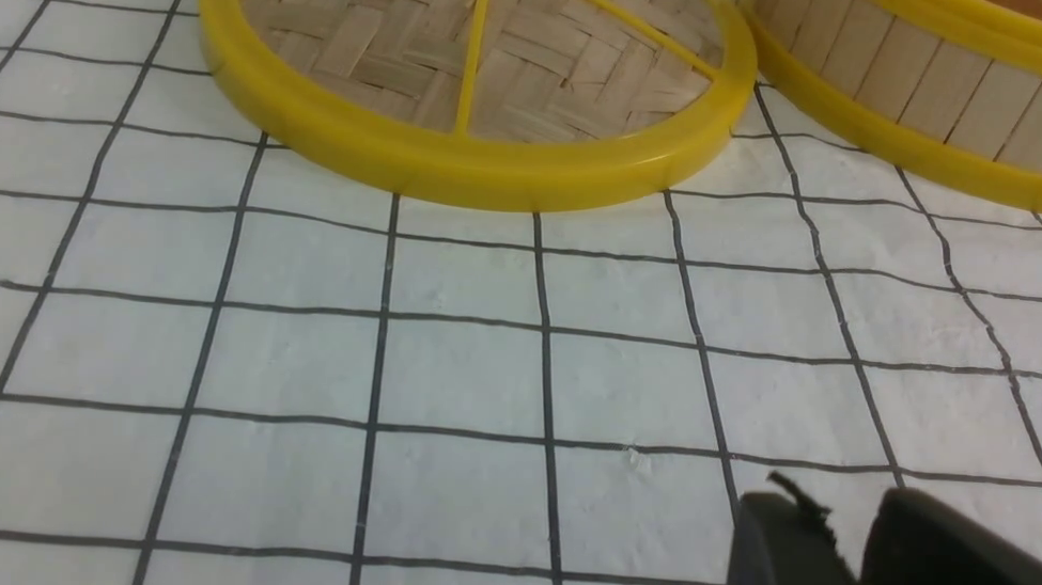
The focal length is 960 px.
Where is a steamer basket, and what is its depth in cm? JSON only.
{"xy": [934, 94], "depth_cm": 35.6}
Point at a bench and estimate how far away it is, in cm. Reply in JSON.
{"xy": [455, 370], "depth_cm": 27.2}
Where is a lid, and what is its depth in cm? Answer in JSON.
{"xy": [478, 51], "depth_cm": 34.5}
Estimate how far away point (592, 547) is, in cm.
23.7
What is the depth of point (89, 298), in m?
0.274
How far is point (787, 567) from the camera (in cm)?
9.6
